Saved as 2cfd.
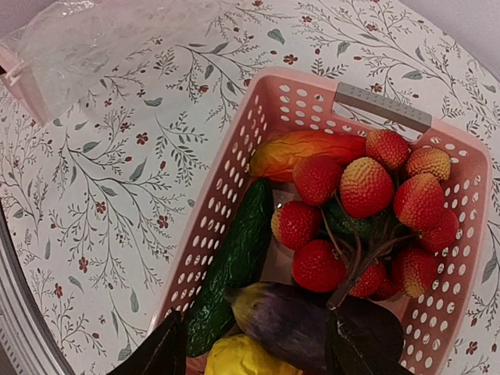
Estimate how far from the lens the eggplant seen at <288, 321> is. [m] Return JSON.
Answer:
{"answer_m": 0.165}
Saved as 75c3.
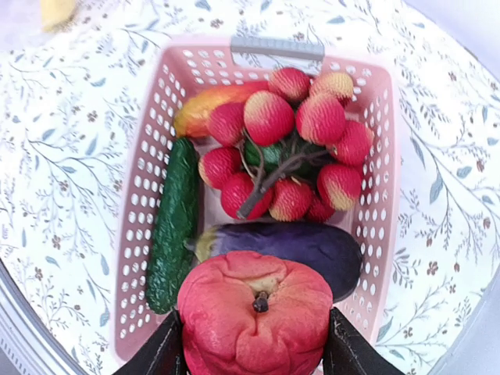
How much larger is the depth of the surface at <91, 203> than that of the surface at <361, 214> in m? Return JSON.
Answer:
{"answer_m": 0.039}
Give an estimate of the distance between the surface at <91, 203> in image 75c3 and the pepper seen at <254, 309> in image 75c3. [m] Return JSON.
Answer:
{"answer_m": 0.275}
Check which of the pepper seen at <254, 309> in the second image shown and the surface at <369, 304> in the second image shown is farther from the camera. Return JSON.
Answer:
{"answer": "surface at <369, 304> in the second image shown"}
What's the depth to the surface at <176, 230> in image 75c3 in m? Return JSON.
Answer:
{"answer_m": 0.225}
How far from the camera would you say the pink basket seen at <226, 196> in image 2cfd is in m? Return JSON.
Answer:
{"answer_m": 0.215}
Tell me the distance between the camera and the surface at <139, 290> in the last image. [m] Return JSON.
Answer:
{"answer_m": 0.214}
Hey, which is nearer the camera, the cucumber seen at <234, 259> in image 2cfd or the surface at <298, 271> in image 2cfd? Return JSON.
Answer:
{"answer": "surface at <298, 271> in image 2cfd"}
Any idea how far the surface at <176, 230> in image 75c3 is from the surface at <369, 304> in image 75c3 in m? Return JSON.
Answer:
{"answer_m": 0.174}
